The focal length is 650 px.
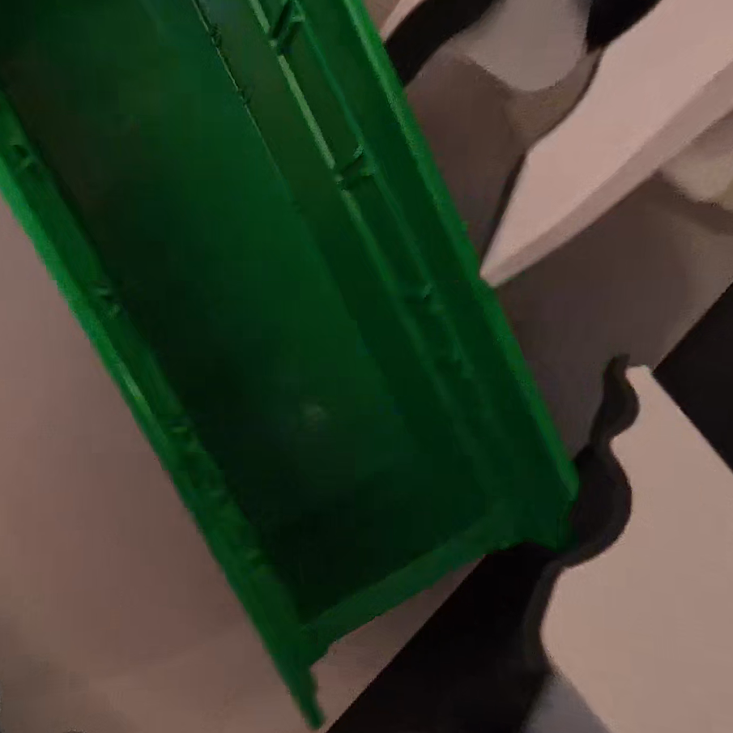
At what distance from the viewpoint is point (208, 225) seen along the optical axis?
0.812ft

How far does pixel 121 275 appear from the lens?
239mm

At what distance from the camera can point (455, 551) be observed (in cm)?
22.2

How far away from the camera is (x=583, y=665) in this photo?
7.1 cm

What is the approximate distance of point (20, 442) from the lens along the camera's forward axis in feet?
0.796

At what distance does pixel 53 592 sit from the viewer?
0.826 ft

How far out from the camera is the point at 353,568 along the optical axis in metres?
0.229

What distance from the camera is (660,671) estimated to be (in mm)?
72
